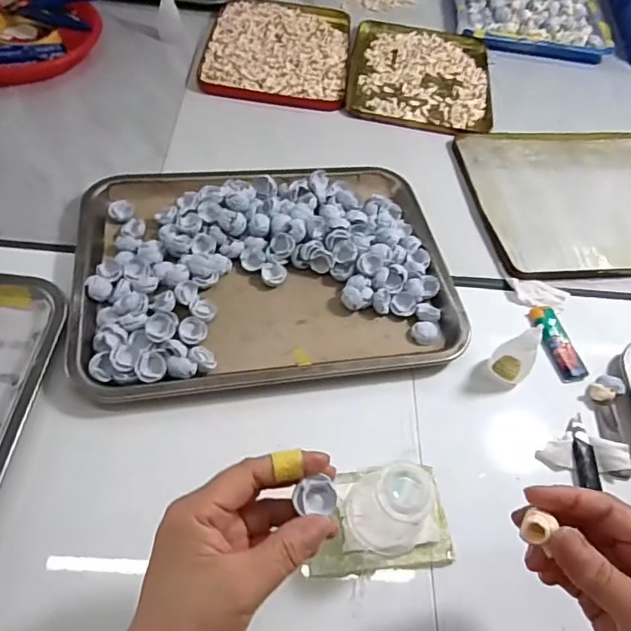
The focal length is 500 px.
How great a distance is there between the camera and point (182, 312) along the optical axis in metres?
0.458

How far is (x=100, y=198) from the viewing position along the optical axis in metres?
0.519

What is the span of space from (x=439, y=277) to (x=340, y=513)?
24.8 cm

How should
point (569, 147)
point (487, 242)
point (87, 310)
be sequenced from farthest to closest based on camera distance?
point (569, 147), point (487, 242), point (87, 310)

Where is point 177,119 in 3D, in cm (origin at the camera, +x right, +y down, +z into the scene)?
(-17.0, -24.3, 62.4)

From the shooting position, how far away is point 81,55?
0.662 metres

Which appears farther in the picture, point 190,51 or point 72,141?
point 190,51

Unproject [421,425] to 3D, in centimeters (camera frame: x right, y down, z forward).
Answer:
(9.2, 9.5, 43.3)

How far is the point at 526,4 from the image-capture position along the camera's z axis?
80.3 centimetres

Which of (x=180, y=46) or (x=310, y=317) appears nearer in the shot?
(x=310, y=317)

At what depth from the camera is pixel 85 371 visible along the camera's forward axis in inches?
15.91

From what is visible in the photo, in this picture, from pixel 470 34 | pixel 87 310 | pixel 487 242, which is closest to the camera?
pixel 87 310

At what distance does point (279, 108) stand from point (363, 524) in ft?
1.720

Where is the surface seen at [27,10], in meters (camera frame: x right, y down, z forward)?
(-0.389, -0.413, 0.685)

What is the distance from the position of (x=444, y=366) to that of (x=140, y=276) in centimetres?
29.4

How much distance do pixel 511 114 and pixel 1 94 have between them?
0.803 metres

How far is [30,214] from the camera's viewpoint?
52.3cm

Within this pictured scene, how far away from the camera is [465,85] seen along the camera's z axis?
0.723 meters

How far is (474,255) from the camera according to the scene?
1.816 ft

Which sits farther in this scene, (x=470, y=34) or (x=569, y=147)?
(x=470, y=34)

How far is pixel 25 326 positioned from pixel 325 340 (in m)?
0.266

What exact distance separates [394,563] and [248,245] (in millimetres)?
309

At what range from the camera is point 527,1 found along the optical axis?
809 millimetres
